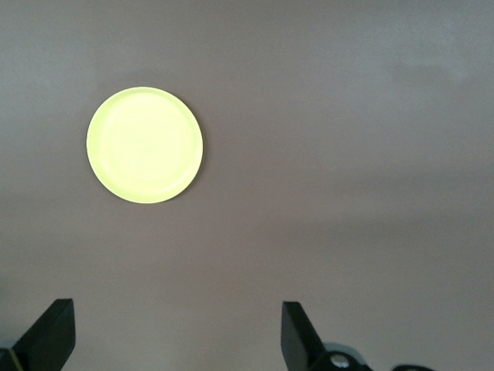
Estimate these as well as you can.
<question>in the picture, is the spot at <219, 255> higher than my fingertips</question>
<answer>yes</answer>
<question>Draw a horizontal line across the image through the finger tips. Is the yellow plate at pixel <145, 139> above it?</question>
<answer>yes</answer>
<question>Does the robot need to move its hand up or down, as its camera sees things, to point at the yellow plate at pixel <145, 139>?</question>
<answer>up</answer>
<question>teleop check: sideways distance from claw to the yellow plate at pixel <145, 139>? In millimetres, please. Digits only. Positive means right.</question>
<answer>-83</answer>
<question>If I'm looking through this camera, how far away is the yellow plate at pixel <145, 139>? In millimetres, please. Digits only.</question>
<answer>571</answer>
